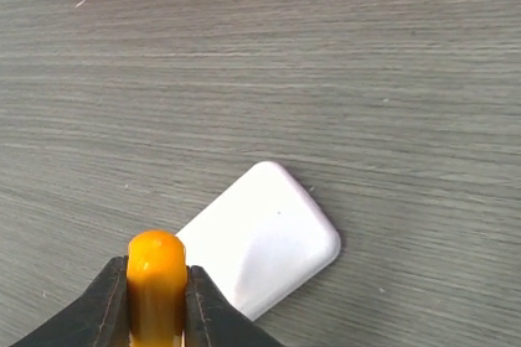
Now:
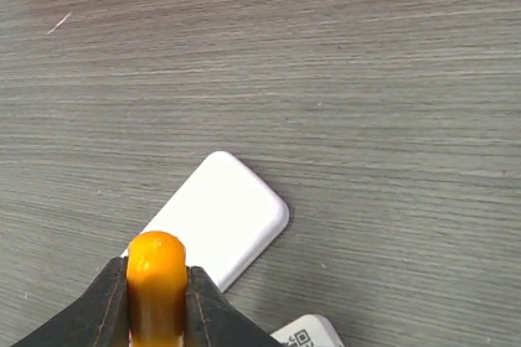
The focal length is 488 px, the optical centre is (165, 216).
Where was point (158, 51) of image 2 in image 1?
[197, 30]
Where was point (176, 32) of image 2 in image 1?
[219, 10]
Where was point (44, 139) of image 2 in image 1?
[68, 124]
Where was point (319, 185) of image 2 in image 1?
[381, 195]
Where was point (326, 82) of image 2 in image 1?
[396, 74]
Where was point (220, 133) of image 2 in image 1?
[266, 128]
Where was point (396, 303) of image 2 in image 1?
[469, 342]
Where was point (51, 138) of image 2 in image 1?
[76, 123]
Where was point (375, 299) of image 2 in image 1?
[443, 335]
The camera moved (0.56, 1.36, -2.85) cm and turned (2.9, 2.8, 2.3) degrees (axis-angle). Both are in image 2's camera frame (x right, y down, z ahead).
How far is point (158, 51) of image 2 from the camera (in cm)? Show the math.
Same point in image 1: (197, 30)
Lens distortion: small
With the camera's turn undone = (197, 30) rotated by (-2.9, -2.8, -2.3) degrees = (166, 57)
Shift in x = 166 - 158 = 8 px, too small to triangulate
Estimated depth ≈ 30.6 cm
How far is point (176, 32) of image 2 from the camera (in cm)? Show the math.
Same point in image 1: (219, 10)
Lens distortion: small
With the camera's turn undone = (219, 10) rotated by (-2.9, -2.8, -2.3) degrees = (187, 38)
Shift in x = 187 - 176 = 11 px
Pixels from centre = 187 - 165 = 22 px
Depth = (focal length × move right - pixels from centre × move ahead) / shift = (488 × 0.56 - 22 × (-2.85)) / 11 = (273.28 - (-62.7)) / 11 = 335.98 / 11 = 30.5 cm
